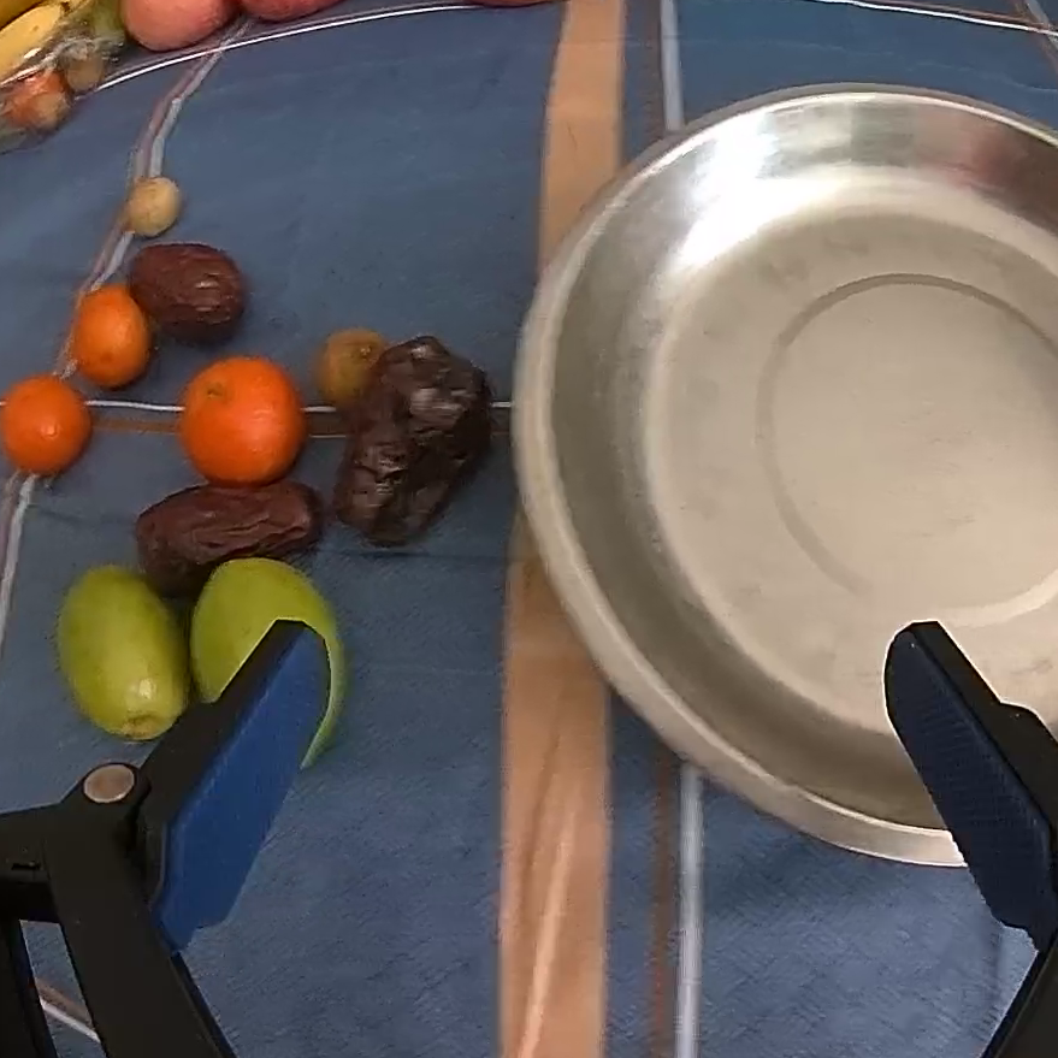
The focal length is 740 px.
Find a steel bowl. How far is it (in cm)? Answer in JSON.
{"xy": [862, 362], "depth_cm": 21.1}
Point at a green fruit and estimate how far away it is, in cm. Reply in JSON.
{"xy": [120, 644], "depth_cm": 15.9}
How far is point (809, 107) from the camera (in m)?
0.219
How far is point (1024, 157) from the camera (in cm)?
21.4
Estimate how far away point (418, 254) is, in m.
0.239
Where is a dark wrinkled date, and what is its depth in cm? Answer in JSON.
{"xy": [421, 417], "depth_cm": 18.1}
